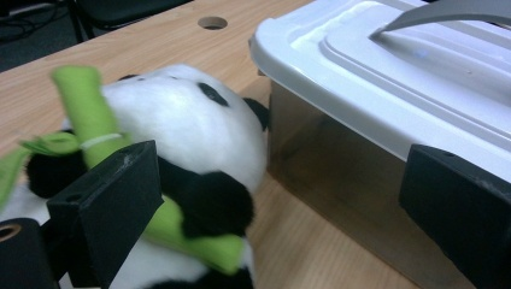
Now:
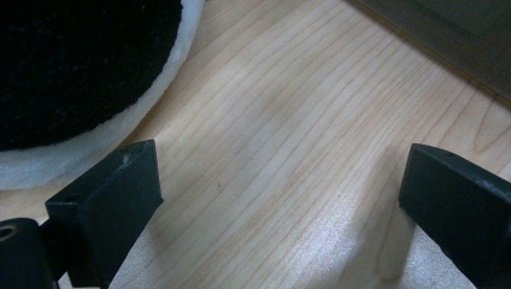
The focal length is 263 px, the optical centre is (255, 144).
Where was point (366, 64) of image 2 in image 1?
[328, 256]
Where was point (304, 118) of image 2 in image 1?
out of view
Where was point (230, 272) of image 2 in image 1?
out of view
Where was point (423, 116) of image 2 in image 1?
out of view
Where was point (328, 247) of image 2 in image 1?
out of view
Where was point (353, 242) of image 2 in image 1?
out of view
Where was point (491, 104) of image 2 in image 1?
[399, 276]
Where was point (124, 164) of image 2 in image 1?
on the gripper
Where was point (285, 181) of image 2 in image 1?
out of view
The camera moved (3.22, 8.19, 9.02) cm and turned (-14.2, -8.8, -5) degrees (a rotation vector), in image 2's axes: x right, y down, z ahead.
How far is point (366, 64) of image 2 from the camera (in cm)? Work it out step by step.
Match in image 1: (328, 256)
Lens distortion: small
Without the rotation = (328, 256) rotated by (14.2, 8.8, 5) degrees = (359, 196)
Shift in y = 196 - 64 = 132 px
Pixels from centre = 196 - 144 = 52 px
Depth = (focal length * move down - pixels from centre * move ahead) / shift = (263 * 8.19 - 52 * 9.02) / 132 = (2153.97 - 469.04) / 132 = 1684.93 / 132 = 12.8 cm
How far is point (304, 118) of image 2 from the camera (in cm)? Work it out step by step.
Match in image 1: out of view, so can't triangulate
Depth by eye ~ 11.2 cm
